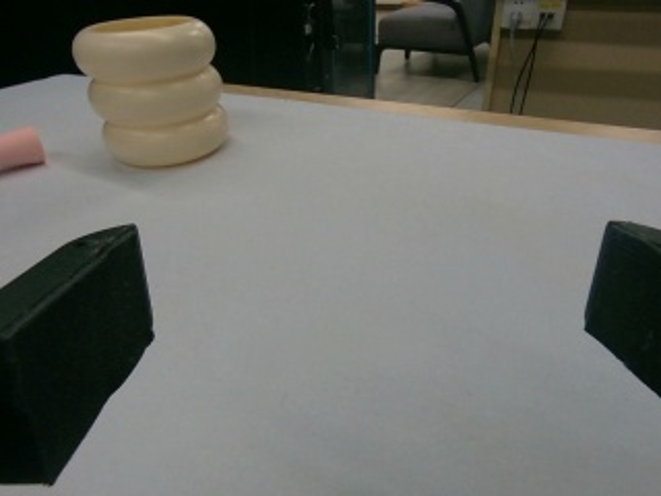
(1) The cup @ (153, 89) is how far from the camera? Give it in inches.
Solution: 12.9 in.
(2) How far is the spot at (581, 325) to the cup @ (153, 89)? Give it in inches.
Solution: 12.2 in.
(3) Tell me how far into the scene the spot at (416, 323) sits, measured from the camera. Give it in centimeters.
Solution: 19.8 cm.
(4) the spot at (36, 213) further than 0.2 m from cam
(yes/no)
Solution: Yes.
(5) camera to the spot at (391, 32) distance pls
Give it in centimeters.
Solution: 305.0 cm.
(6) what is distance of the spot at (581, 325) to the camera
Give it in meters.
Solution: 0.190 m.
